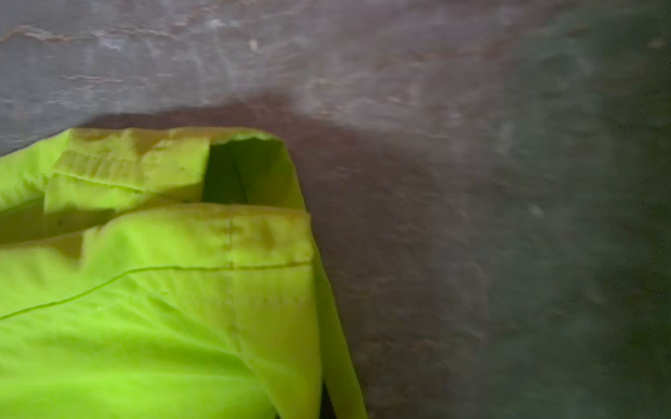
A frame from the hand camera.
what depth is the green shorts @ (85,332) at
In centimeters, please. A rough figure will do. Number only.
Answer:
8
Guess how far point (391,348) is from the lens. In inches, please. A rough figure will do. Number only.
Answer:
4
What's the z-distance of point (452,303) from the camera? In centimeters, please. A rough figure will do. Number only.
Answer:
10
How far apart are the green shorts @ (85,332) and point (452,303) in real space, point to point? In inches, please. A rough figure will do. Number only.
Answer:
5
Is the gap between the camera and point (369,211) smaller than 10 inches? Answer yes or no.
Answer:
Yes
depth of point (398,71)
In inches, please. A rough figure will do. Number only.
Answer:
4
